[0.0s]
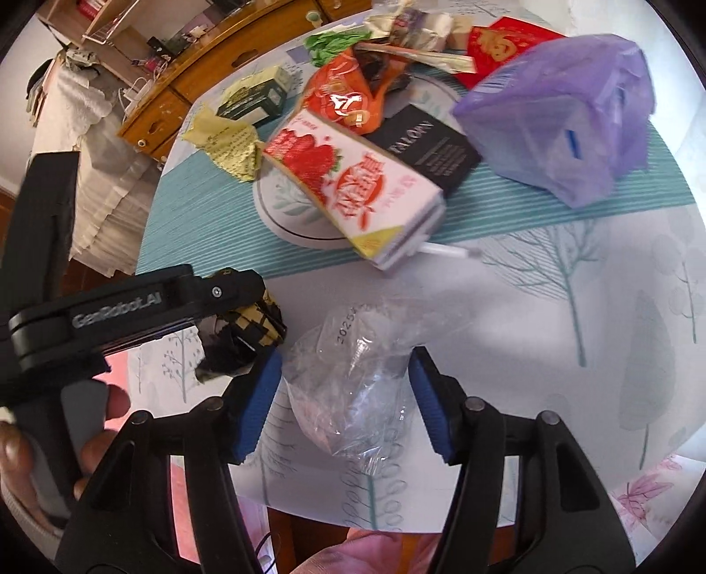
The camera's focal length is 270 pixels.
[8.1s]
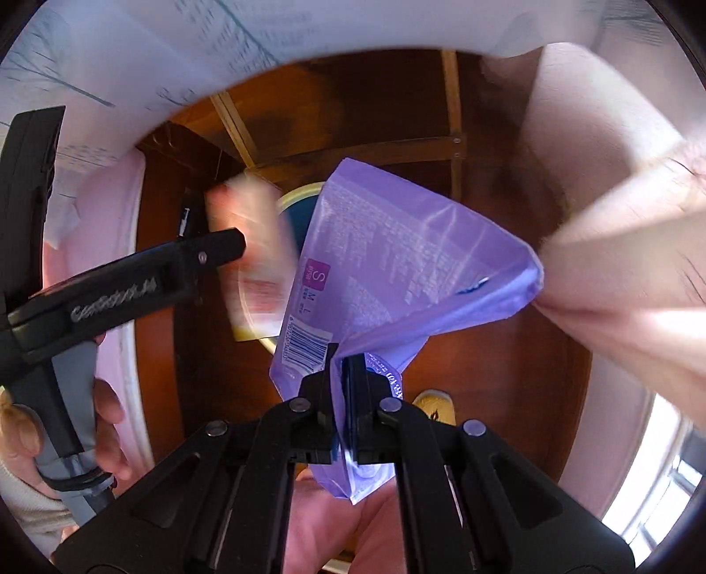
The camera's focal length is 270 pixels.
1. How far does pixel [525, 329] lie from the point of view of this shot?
48.5 cm
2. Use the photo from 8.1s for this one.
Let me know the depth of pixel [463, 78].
55.6 cm
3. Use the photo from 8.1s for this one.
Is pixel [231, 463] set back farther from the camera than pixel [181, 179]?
No
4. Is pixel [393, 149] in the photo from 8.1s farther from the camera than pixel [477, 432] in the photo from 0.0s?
Yes
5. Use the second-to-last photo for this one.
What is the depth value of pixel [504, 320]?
13.2 cm
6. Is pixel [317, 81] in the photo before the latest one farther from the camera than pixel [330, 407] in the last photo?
Yes
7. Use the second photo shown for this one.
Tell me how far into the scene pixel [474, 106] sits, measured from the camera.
54.5 cm
